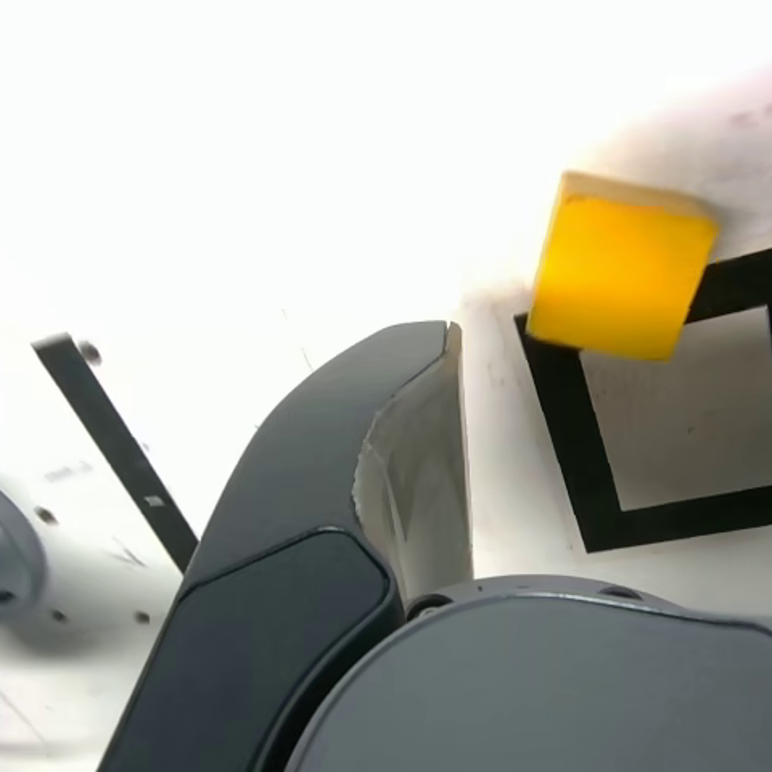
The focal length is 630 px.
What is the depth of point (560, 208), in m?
0.16
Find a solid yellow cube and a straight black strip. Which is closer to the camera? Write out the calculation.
Solid yellow cube: pixel (624, 258), depth ≈ 16.1 cm
Straight black strip: pixel (60, 354), depth ≈ 25.2 cm
Depths: 16.1 < 25.2
Closer to the camera: solid yellow cube
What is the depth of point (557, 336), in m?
0.17
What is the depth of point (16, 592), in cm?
30.5
